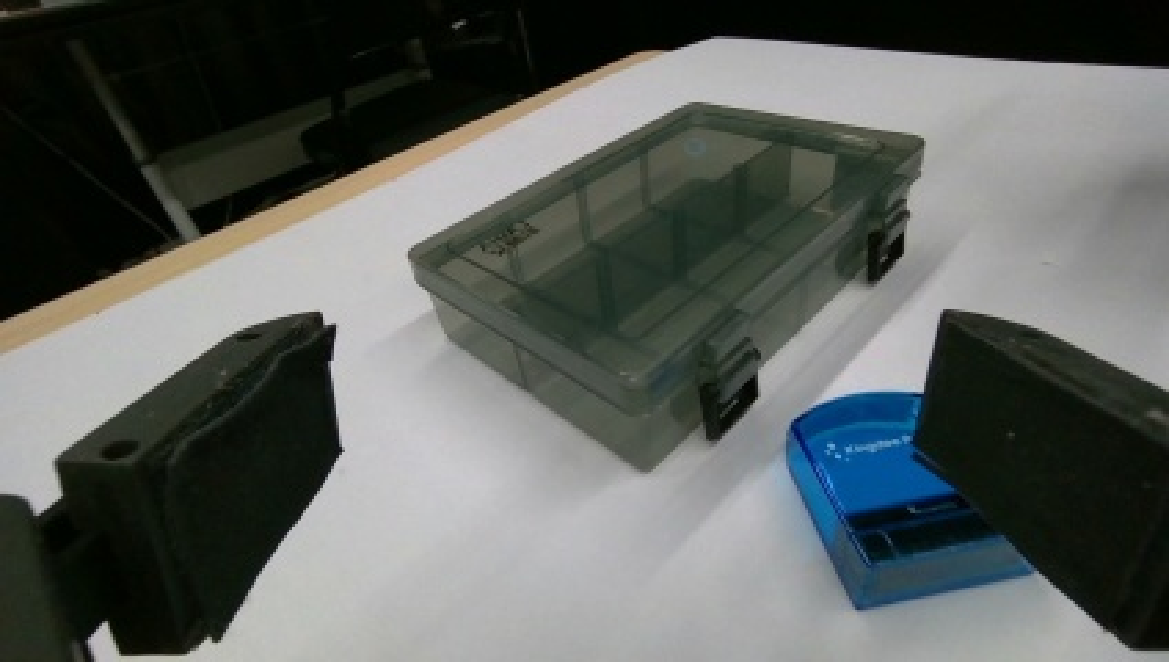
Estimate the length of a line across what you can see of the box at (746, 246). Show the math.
Physical size ≈ 20.7 cm
Opposite edges: (502, 374), (923, 155)
Size in pixels = √((923 − 502)² + (374 − 155)²) = 475 px
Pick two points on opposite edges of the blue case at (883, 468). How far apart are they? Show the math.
Physical size ≈ 6.1 cm
Opposite edges: (848, 397), (944, 590)
Size in pixels = √((944 − 848)² + (590 − 397)²) = 216 px
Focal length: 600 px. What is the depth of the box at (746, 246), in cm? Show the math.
Depth = focal length × physical size ÷ size in pixels = 600 × 20.7 ÷ 475 = 26.1 cm
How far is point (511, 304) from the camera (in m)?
0.22
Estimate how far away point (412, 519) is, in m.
0.20
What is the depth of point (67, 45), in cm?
119.7
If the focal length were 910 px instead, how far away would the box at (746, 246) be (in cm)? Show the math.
Depth = focal length × physical size ÷ size in pixels = 910 × 20.7 ÷ 475 = 39.7 cm
